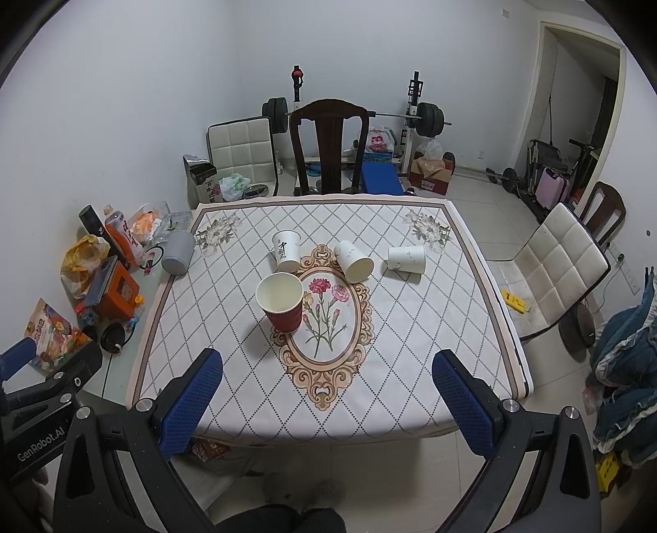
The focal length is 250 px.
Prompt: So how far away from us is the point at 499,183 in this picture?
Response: ~239.6cm

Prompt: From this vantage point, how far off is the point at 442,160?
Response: ~199.2cm

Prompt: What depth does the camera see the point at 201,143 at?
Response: ~119.9cm

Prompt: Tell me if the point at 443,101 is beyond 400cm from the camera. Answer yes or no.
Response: no

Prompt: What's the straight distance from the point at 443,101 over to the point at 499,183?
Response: ~126.7cm

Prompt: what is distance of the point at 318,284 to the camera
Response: ~58.9cm

